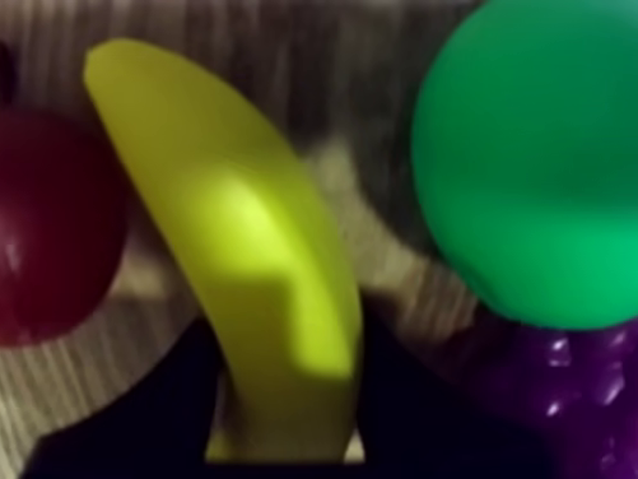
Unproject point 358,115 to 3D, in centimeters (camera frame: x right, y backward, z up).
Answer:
(1.0, -11.7, 3.0)

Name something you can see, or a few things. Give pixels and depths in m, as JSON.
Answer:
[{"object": "small red fruit", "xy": [9, 229], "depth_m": 0.071}, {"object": "green toy pear", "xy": [560, 153], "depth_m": 0.067}, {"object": "curved yellow toy banana", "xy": [231, 243], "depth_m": 0.087}]

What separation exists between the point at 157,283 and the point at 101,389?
45mm

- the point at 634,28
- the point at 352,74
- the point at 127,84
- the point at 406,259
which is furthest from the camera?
the point at 406,259

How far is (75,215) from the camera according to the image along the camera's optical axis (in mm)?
80

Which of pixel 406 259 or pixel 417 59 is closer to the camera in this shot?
pixel 417 59

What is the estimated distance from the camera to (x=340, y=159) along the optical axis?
0.12 meters

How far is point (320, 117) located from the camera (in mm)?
117

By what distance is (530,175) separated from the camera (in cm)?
7.0

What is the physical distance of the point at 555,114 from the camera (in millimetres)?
66

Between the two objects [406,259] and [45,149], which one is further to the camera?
[406,259]

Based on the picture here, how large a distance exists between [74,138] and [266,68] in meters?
0.05

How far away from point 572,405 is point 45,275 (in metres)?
0.12

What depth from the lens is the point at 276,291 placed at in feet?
0.30

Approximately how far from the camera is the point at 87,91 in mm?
105

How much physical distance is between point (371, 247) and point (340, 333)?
0.132 ft

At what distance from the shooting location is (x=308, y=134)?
0.386 feet

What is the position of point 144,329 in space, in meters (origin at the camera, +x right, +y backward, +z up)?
(-0.050, -0.134, -0.026)
